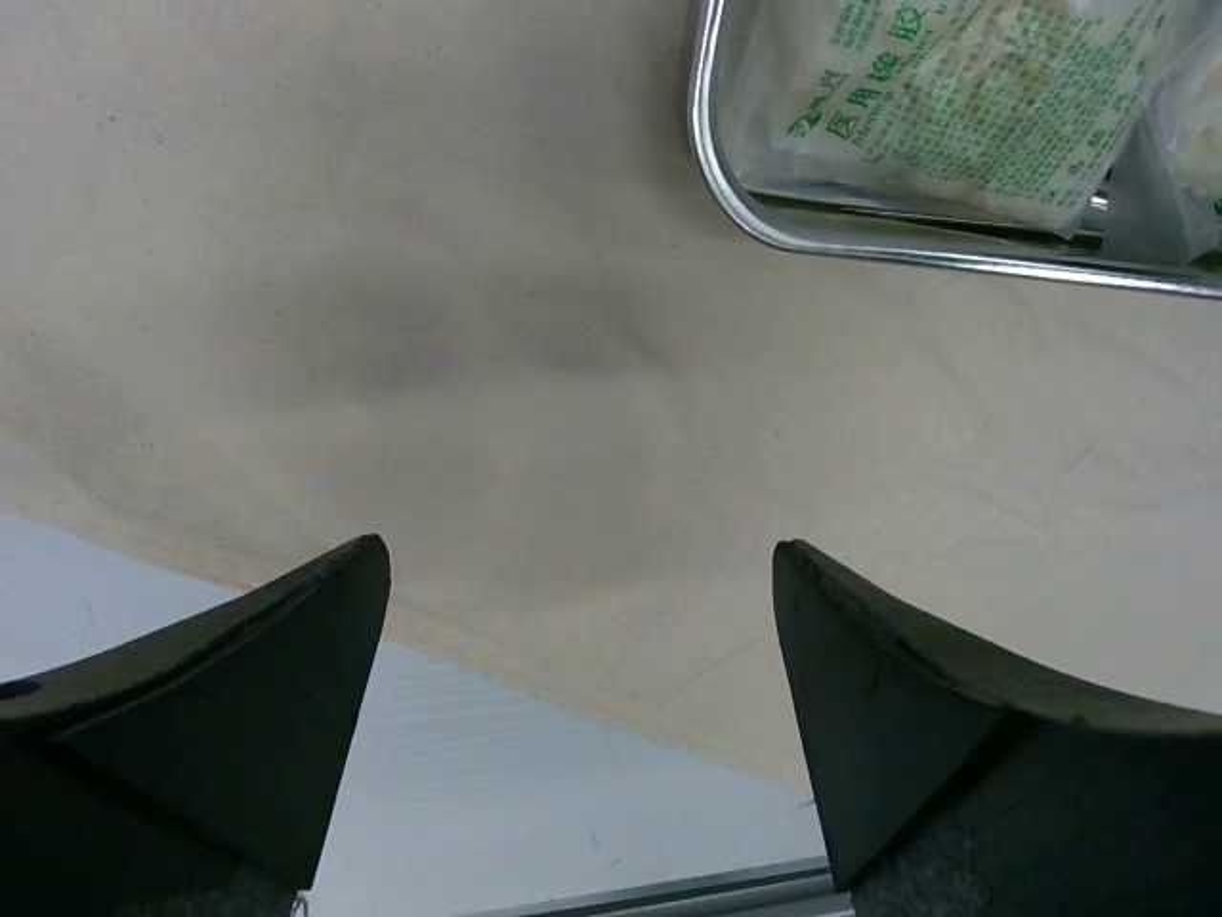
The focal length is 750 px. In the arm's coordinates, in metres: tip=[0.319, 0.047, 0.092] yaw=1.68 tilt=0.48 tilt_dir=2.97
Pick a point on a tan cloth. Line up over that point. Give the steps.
Tan cloth: at (392, 268)
Where the gripper would land: (557, 419)
Offset right in the picture ≈ -0.041 m
Offset up in the picture ≈ 0.045 m
Picture right, in the arm's axes = (cos(yaw), sin(yaw)) = (cos(1.68), sin(1.68)) = (-0.109, 0.994)
Picture up, in the arm's axes = (-sin(yaw), cos(yaw)) = (-0.994, -0.109)
Move = offset right × picture right + offset up × picture up = -0.041 × (-0.109, 0.994) + 0.045 × (-0.994, -0.109) = (-0.040, -0.046) m
New position = tip + move = (0.319, 0.047) + (-0.040, -0.046) = (0.279, 0.001) m
Distance to move = √((-0.040)² + (-0.046)²) = 0.061 m
Lined up already (within 0.02 m)? 0.061 ≥ 0.02, so no
